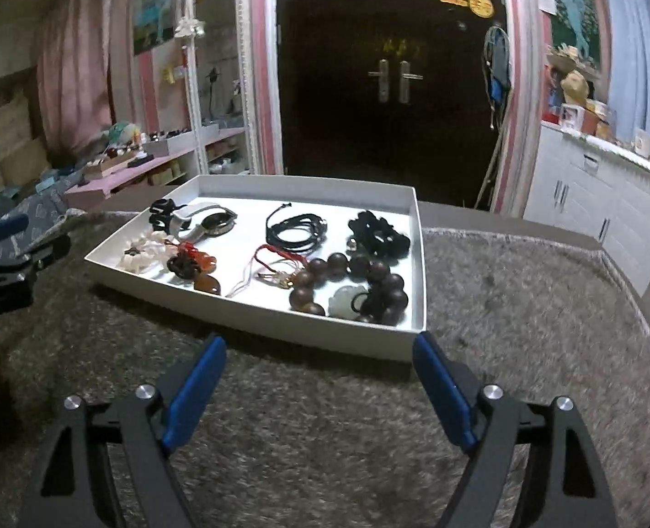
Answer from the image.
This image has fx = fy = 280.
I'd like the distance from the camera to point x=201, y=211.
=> Looks like 0.364 metres.
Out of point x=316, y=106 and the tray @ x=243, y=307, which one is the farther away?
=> That would be point x=316, y=106.
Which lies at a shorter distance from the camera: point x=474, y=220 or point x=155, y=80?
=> Point x=474, y=220 is the nearer one.
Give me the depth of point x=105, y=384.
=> It's about 0.147 metres away.
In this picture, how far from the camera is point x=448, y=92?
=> It's roughly 1.335 metres from the lens.
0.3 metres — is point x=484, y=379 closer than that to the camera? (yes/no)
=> yes
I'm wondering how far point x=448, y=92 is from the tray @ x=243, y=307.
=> 1.750 metres or so.
